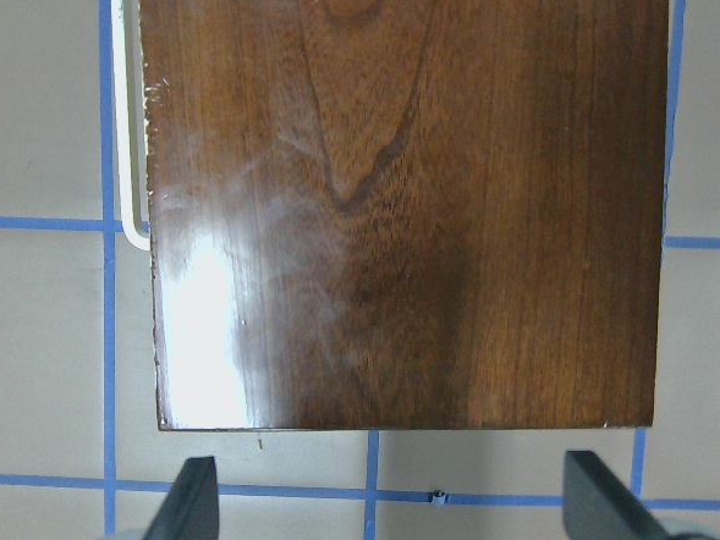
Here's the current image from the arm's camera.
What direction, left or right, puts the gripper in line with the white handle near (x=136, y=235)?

left

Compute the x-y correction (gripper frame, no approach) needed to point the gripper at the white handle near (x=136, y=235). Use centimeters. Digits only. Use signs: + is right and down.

(-13.8, -5.3)

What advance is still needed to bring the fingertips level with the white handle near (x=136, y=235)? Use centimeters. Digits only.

18.9

